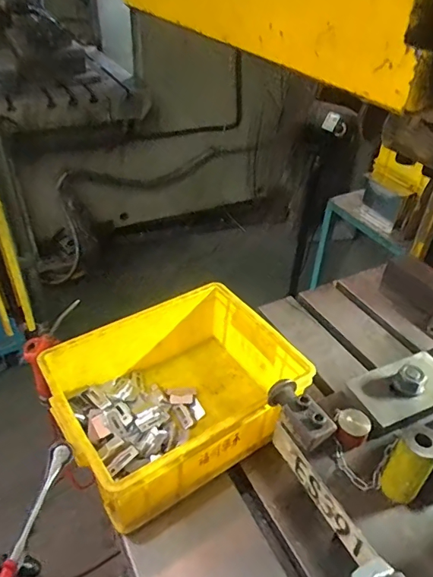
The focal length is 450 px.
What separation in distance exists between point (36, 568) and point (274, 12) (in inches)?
23.65

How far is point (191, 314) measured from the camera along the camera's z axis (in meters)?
0.823

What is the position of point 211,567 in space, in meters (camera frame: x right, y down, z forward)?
(-0.006, 0.352, 0.563)

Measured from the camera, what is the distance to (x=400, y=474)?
47.8 cm

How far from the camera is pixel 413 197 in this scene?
1.406 metres

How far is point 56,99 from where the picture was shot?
6.997ft

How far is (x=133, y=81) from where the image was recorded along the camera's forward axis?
260.5cm

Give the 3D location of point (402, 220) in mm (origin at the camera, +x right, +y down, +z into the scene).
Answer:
(597, -218, 1436)

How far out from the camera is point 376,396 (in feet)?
1.992

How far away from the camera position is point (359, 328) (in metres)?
0.947

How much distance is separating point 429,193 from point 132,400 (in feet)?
3.224

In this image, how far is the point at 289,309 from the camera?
978mm

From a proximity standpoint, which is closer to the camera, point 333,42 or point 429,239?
point 333,42

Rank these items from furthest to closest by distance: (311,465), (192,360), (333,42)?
(192,360), (311,465), (333,42)

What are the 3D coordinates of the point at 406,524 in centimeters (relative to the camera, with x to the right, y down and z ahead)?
(20.8, 25.9, 48.9)

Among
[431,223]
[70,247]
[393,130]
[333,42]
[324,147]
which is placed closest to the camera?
[333,42]

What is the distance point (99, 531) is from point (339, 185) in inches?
71.12

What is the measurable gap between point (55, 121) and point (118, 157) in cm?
40.7

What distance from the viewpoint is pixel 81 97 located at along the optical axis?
86.31 inches

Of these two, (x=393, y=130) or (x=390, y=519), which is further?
(x=390, y=519)

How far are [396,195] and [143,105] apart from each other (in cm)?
151.2

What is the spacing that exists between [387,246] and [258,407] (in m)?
0.965

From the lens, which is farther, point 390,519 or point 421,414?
point 421,414
